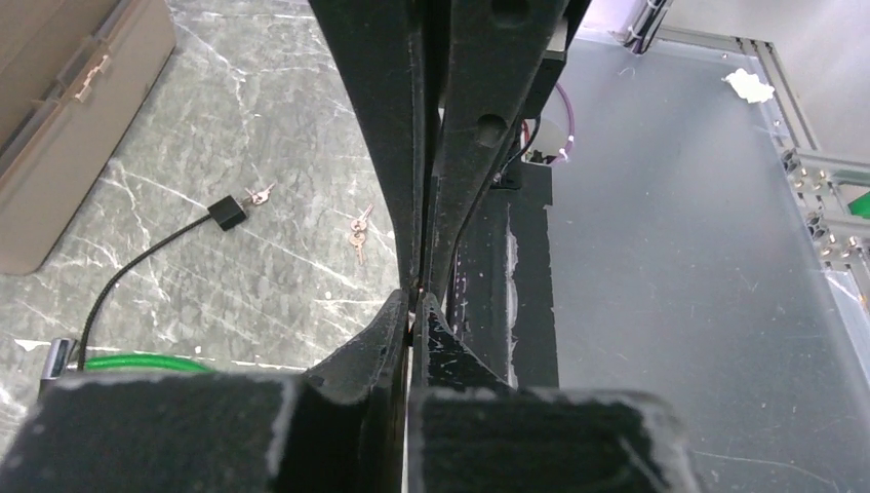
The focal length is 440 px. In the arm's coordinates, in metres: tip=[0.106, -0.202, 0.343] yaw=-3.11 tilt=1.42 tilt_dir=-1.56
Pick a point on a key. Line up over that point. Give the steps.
Key: at (357, 236)
Where the gripper would land: (393, 436)
Error right in the picture ≈ -0.055 m
Error up in the picture ≈ 0.224 m
Picture right, in the arm's axes = (cos(yaw), sin(yaw)) = (cos(-3.11), sin(-3.11)) = (-1.000, -0.032)
Picture up, in the arm's axes = (-sin(yaw), cos(yaw)) = (0.032, -1.000)
Move = error right * picture right + error up * picture up = -0.055 * (-1.000, -0.032) + 0.224 * (0.032, -1.000) = (0.062, -0.222) m
Target = tip + move = (0.106, -0.202) + (0.062, -0.222) = (0.168, -0.424) m
Length of the move = sqrt(0.062^2 + (-0.222)^2) = 0.230 m
Lined up to begin with (within 0.02 m)? 0.230 >= 0.02, so no
